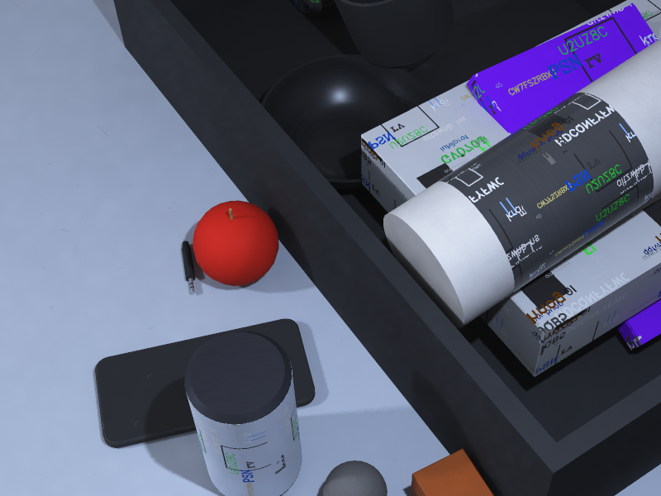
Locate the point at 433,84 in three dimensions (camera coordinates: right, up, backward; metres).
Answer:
(0.093, 0.148, -0.971)

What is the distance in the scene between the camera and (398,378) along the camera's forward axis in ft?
2.530

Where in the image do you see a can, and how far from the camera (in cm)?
(245, 413), 63.8 cm

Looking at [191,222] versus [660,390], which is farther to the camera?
[191,222]

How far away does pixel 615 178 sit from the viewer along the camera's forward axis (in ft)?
2.237

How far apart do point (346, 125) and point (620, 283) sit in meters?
0.316

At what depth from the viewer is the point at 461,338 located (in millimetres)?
667

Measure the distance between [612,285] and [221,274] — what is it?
28.8cm

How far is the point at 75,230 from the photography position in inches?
34.87

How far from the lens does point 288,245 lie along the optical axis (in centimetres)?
85.5

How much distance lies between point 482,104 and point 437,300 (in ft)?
0.608

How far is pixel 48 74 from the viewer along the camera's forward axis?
3.283 feet

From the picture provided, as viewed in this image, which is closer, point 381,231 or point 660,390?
point 660,390

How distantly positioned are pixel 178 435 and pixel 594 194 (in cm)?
33.5

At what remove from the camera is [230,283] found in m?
0.821

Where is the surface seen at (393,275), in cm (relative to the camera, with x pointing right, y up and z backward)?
(4.1, -1.8, -69.9)

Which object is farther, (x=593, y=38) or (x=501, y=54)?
(x=501, y=54)

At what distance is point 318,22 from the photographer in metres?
1.028
